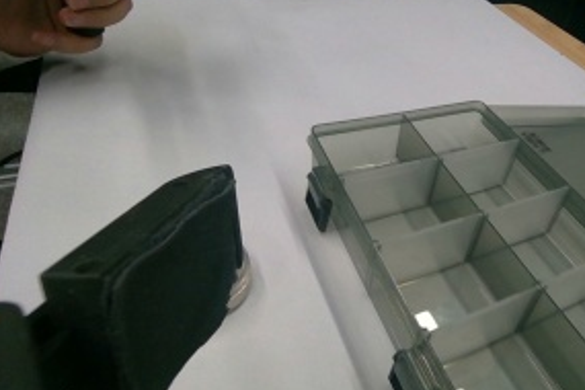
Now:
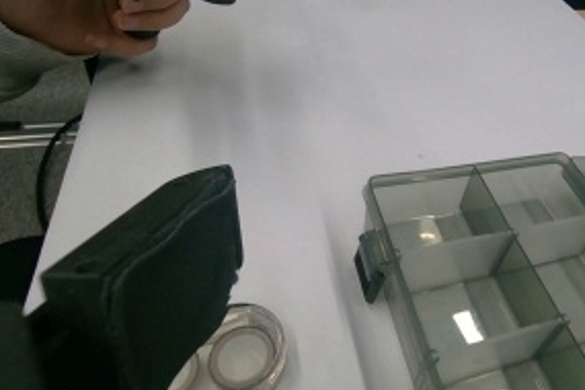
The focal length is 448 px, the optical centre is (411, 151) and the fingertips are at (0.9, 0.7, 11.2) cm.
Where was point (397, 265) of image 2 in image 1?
[343, 190]
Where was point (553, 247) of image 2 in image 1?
[478, 176]
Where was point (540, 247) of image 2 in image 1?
[467, 175]
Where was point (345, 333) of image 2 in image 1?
[304, 259]
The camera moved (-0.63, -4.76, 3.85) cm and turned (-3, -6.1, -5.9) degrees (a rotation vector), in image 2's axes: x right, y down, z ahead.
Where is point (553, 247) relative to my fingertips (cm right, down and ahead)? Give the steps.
Same point in image 1: (478, 176)
Lens distortion: small
Corrected for the turn = (478, 176) rotated by (3, 6.1, 5.9) degrees = (526, 162)
Parallax in y = 162 − 247 = -85 px
Pixels from centre = 162 − 151 = 11 px
Depth = (focal length × move down − pixels from centre × move ahead) ÷ parallax = (448 × (-4.76) − 11 × 3.85) ÷ (-85) = (-2132.48 − 42.35) ÷ (-85) = -2174.83 ÷ (-85) = 25.6 cm
Right of the camera = (x − centre x) × depth ÷ focal length = (553 − 411) × 25.6 ÷ 448 = 8.1 cm
Down from the camera = (y − centre y) × depth ÷ focal length = (247 − 151) × 25.6 ÷ 448 = 5.5 cm
Offset = (right, down, depth) − fingertips = (8.1, 5.5, 25.6) − (0.9, 0.7, 11.2) = (7.2, 4.8, 14.4) cm
Is that point where the fingertips would close? no
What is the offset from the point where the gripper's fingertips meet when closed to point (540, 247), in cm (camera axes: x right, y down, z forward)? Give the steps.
Same point in image 1: (467, 175)
Lens distortion: small
Corrected for the turn = (467, 175) rotated by (3, 6.1, 5.9) degrees = (514, 160)
Parallax in y = 160 − 247 = -87 px
Pixels from centre = 160 − 151 = 9 px
Depth = (focal length × move down − pixels from centre × move ahead) ÷ parallax = (448 × (-4.76) − 9 × 3.85) ÷ (-87) = (-2132.48 − 34.65) ÷ (-87) = -2167.13 ÷ (-87) = 24.9 cm
Right of the camera = (x − centre x) × depth ÷ focal length = (540 − 411) × 24.9 ÷ 448 = 7.2 cm
Down from the camera = (y − centre y) × depth ÷ focal length = (247 − 151) × 24.9 ÷ 448 = 5.3 cm
Offset = (right, down, depth) − fingertips = (7.2, 5.3, 24.9) − (0.9, 0.7, 11.2) = (6.3, 4.6, 13.7) cm
Is that point where the fingertips would close? no
